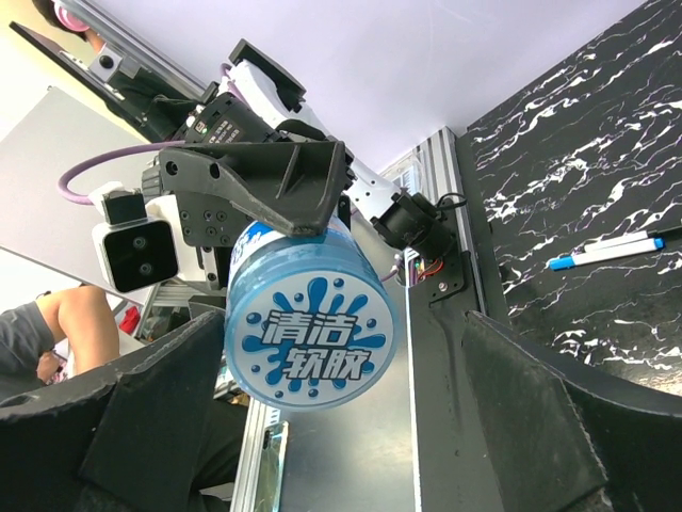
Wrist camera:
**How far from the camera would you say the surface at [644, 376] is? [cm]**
41.6cm

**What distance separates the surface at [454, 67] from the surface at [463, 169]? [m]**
0.190m

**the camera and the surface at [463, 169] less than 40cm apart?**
no

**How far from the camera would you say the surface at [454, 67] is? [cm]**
77.6cm

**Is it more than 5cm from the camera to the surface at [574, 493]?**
yes

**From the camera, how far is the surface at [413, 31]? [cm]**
73.1cm

